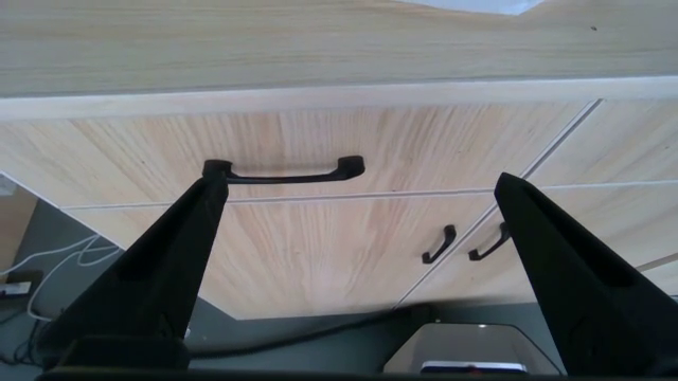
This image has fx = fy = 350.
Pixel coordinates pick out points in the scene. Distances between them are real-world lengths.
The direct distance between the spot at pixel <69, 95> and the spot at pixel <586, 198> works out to 46.3cm.
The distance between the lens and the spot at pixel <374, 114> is 23.6cm.
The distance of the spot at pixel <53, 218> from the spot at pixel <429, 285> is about 110.6cm.
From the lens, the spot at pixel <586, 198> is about 38.0cm away.
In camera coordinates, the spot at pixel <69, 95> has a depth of 20.3cm.
